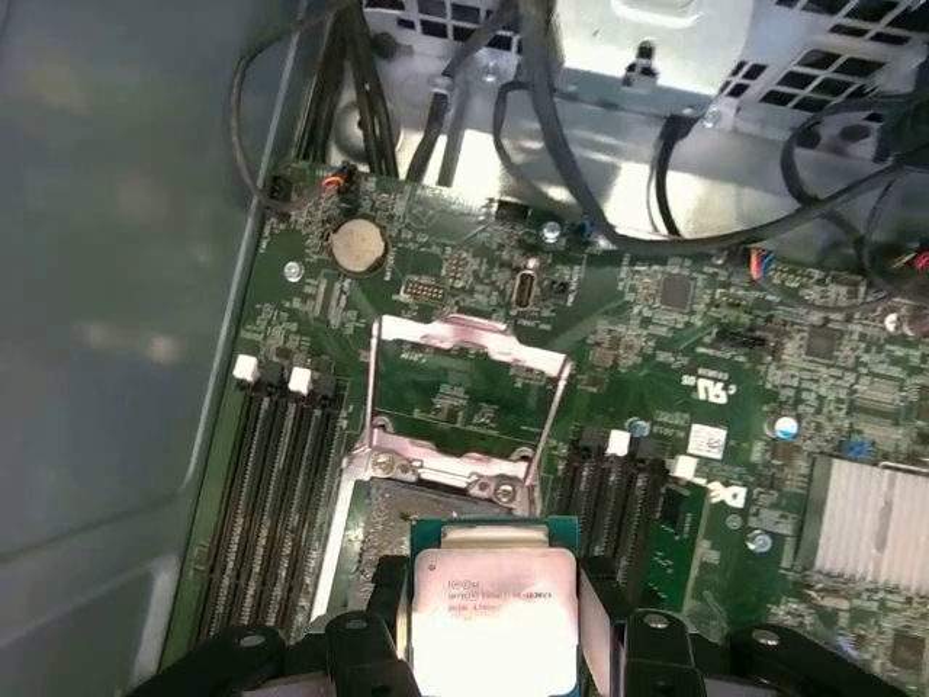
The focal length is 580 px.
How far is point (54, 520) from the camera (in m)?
0.15
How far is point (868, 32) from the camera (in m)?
0.18
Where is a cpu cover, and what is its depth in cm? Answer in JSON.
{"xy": [466, 330], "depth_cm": 22.0}
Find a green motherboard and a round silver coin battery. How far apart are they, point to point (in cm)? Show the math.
Green motherboard: at (653, 336), depth ≈ 22.0 cm
Round silver coin battery: at (357, 244), depth ≈ 21.8 cm
Difference in the image plane ≈ 11.8 cm
Depth difference = 22.0 - 21.8 = 0.2 cm
Total distance = √(difference in the image plane² + depth difference²) = √(11.8² + 0.2²) = 11.8 cm
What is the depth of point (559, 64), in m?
0.15
